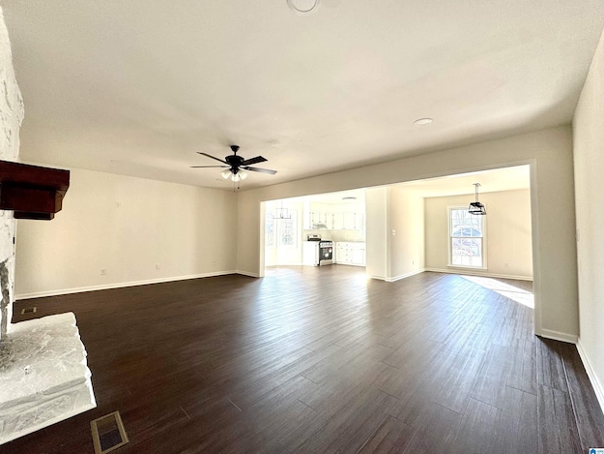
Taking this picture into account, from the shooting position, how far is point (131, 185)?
6080 mm

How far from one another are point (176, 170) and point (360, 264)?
690cm

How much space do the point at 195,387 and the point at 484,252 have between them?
27.4 feet

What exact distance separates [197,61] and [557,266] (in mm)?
4378

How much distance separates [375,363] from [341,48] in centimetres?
270

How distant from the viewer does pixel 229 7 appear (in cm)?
148

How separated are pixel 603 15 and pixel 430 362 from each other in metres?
2.83

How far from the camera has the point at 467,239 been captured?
26.1 feet

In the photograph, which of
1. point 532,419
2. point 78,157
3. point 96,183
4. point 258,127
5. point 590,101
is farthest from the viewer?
point 96,183

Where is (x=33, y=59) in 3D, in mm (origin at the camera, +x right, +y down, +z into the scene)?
(-2034, -1269, 1956)

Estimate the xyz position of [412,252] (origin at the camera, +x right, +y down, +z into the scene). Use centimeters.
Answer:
(339, 76, 785)

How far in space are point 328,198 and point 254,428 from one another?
8.10m

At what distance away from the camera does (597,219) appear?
2006 millimetres

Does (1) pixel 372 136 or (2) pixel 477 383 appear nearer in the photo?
(2) pixel 477 383

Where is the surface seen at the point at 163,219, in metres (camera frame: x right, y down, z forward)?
(-3.55, -0.21, 6.64)

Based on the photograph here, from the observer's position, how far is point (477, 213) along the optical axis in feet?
22.7

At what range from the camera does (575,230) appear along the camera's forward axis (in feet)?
9.59

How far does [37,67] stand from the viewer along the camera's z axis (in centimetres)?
204

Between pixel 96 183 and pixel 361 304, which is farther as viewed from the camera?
pixel 96 183

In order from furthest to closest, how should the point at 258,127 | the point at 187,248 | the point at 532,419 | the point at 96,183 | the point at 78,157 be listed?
the point at 187,248, the point at 96,183, the point at 78,157, the point at 258,127, the point at 532,419

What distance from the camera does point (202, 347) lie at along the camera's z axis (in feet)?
9.40

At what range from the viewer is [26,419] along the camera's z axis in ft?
5.66
